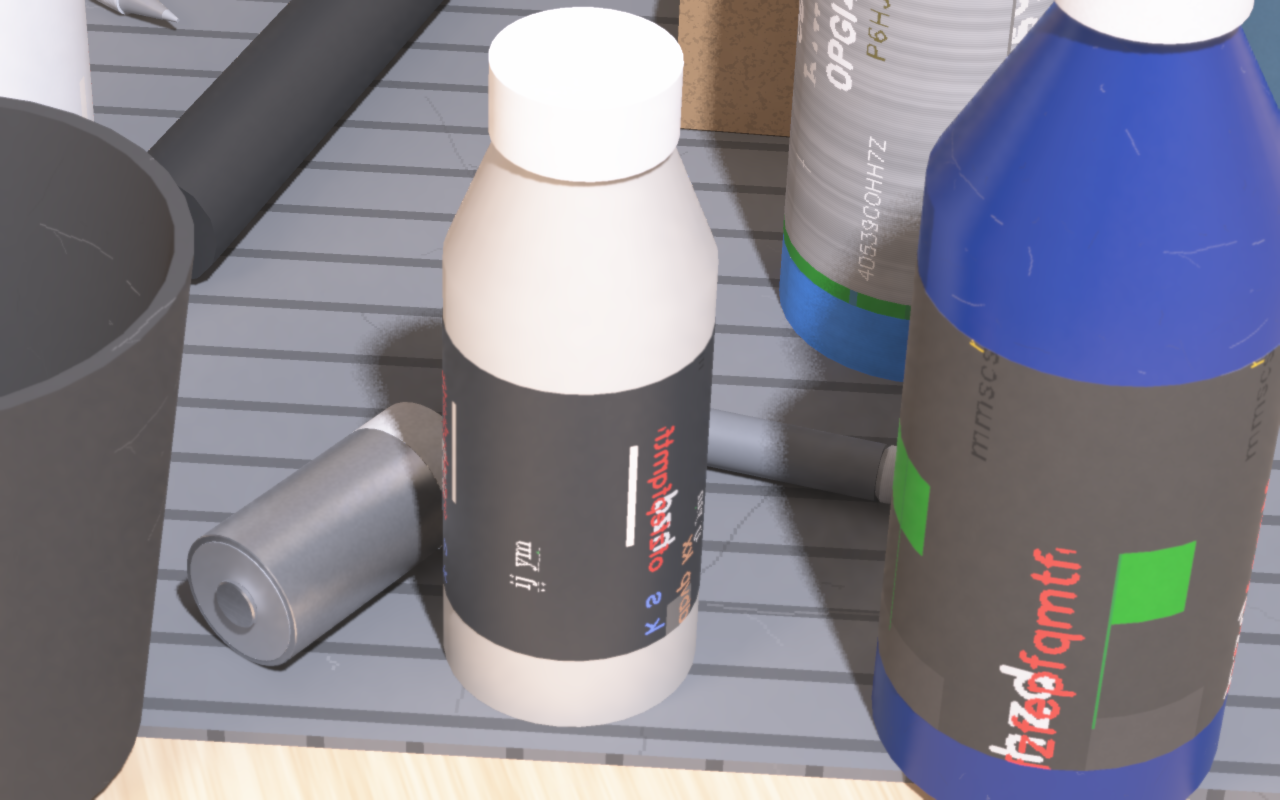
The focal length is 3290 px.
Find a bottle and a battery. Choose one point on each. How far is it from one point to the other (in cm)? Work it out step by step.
Bottle: at (577, 379), depth: about 51.6 cm
Battery: at (324, 537), depth: about 56.2 cm
Offset across the image: about 5.2 cm
Depth offset = 56.2 - 51.6 = 4.6 cm
Straight-line distance = sqrt(offset across the image^2 + depth offset^2) = sqrt(5.2^2 + 4.6^2) = 6.9 cm
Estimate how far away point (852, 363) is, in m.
0.644
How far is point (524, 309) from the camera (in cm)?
51.1
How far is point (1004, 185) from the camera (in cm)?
48.4
